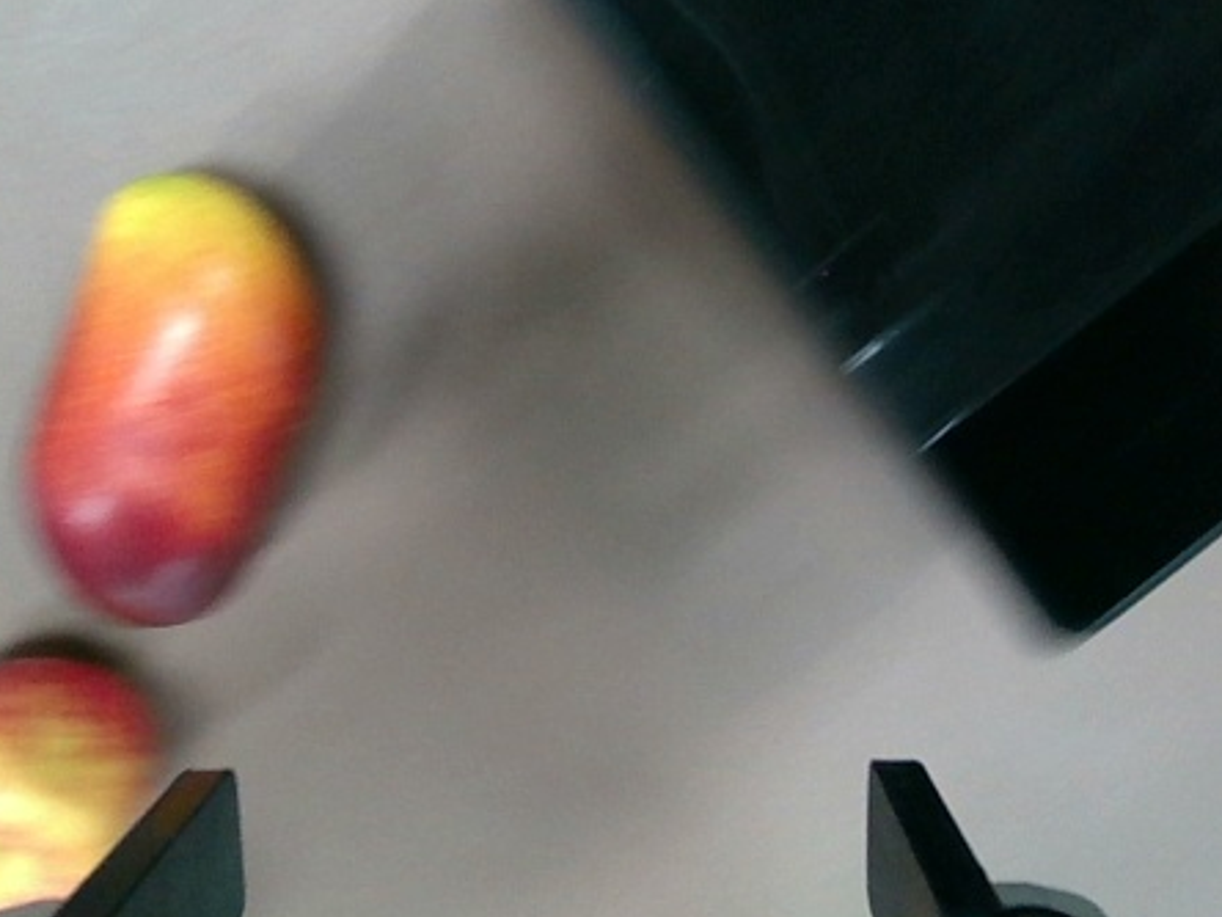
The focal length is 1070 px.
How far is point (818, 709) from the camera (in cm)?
40.4
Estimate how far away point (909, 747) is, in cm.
42.2
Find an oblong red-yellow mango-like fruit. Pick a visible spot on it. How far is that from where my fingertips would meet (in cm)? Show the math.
Where the fingertips would meet: at (561, 789), depth ≈ 16.4 cm
Oblong red-yellow mango-like fruit: at (188, 362), depth ≈ 25.6 cm
Forward = object depth − fingertip depth = 25.6 − 16.4 = 9.2 cm
Right of the fingertips ≈ -9.6 cm
Down from the fingertips ≈ -6.8 cm
Straight-line distance = √(forward² + right² + down²) = √(9.2² + (-9.6)² + (-6.8)²) = 14.9 cm
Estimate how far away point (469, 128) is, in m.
0.303
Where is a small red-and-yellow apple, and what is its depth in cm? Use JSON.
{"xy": [17, 775], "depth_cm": 28.0}
